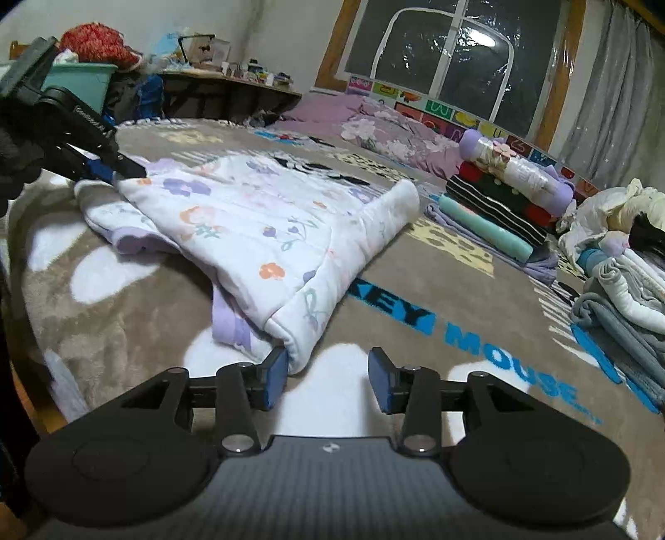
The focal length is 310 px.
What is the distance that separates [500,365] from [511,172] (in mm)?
368

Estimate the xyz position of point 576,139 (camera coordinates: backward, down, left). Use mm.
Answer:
(-1242, -833, -1466)

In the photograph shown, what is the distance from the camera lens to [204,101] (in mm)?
1889

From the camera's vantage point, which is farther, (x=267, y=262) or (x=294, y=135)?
(x=294, y=135)

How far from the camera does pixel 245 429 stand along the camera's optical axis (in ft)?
0.204

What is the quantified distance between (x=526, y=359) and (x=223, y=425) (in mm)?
267

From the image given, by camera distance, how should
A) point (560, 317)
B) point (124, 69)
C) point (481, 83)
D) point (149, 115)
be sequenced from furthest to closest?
point (481, 83) > point (149, 115) > point (124, 69) > point (560, 317)

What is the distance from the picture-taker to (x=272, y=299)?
0.168 meters

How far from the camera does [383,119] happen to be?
1519 mm

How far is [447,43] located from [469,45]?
142 millimetres

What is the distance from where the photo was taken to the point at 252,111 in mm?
2024

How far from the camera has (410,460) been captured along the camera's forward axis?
5.2cm

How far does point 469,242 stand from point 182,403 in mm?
520

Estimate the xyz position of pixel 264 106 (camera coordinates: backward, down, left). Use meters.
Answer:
(-1.961, -1.264, 0.464)

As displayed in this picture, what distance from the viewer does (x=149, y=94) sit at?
1064mm

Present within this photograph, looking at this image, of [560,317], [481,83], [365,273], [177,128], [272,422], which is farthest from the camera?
[481,83]

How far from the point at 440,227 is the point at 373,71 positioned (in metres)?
1.677

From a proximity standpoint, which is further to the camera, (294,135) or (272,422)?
(294,135)

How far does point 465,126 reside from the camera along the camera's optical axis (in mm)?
1528

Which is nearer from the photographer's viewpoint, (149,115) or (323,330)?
(323,330)

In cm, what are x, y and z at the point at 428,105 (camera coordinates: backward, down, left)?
(-157.6, -105.3, -59.7)

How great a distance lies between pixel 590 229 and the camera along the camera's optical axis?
0.806 metres

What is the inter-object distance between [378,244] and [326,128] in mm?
1422
